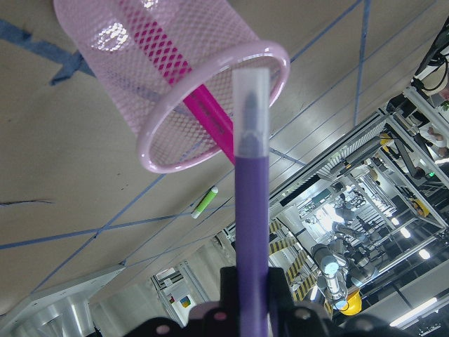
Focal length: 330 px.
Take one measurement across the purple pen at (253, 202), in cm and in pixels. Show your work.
True size ≈ 1.3 cm
Edges: (236, 202), (268, 202)
Size in pixels = 268 - 236 = 32 px
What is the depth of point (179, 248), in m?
1.143
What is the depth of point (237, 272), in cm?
14.0
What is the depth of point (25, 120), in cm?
22.4
